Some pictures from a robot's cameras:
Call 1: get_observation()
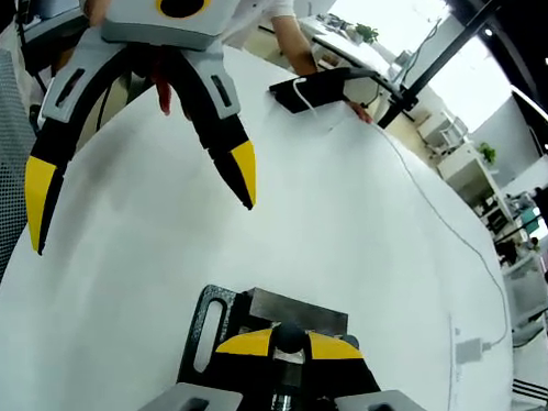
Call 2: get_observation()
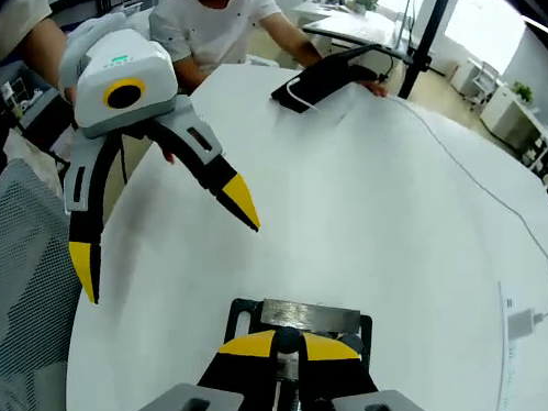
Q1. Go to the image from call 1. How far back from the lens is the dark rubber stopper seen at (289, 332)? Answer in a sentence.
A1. The estimated depth of the dark rubber stopper seen at (289, 332) from the camera is 0.111 m.

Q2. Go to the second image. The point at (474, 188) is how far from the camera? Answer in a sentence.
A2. The point at (474, 188) sits 0.331 m from the camera.

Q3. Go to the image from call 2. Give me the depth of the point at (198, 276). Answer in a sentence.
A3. The distance from the camera to the point at (198, 276) is 0.216 m.

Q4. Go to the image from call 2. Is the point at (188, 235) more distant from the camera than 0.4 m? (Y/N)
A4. N.

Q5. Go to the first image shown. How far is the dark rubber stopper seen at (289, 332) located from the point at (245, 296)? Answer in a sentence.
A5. The Euclidean distance from the dark rubber stopper seen at (289, 332) to the point at (245, 296) measures 0.053 m.

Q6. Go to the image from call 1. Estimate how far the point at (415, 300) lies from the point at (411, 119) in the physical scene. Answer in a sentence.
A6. Taking depth into account, the point at (411, 119) and the point at (415, 300) are 4.847 m apart.

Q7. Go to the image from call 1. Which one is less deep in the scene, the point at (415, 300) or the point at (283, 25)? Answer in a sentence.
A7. Looking at the point at (415, 300) and the point at (283, 25), the camera sits closer to the point at (415, 300).

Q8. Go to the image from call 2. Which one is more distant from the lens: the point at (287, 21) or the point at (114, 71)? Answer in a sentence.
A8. Looking at the point at (287, 21) and the point at (114, 71), the one further back is the point at (287, 21).

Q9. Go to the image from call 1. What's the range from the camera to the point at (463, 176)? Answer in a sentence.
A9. From the lens, the point at (463, 176) is about 2.699 m away.

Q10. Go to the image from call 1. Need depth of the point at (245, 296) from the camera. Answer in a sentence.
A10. The distance from the camera to the point at (245, 296) comes out to 0.156 m.

